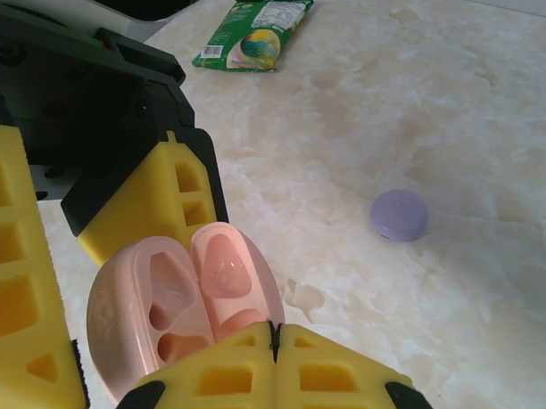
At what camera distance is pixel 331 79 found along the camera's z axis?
443 mm

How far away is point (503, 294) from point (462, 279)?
30 mm

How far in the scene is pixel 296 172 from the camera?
383 millimetres

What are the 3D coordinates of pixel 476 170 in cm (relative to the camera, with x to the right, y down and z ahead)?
(19.3, -3.2, 32.9)

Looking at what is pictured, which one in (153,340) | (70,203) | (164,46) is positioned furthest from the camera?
(164,46)

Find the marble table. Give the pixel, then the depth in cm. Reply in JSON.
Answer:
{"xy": [489, 110], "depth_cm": 35.9}

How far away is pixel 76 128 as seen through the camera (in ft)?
0.36

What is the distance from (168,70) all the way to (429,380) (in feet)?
0.88

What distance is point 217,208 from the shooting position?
0.392 feet

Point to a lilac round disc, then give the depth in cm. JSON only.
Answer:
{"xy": [400, 216], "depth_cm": 30.5}

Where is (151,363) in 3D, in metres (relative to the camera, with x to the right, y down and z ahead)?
(-0.029, 0.037, 0.081)

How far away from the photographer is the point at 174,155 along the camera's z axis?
10.8 cm

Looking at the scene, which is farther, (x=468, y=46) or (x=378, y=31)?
(x=378, y=31)

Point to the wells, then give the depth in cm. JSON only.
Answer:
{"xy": [172, 292], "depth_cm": 9.5}

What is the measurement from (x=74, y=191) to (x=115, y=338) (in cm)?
6.6

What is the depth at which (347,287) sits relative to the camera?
30.6 centimetres

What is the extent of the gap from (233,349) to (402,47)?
462 millimetres

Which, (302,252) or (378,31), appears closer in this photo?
(302,252)

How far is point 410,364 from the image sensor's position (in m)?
0.26

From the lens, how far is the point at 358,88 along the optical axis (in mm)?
423
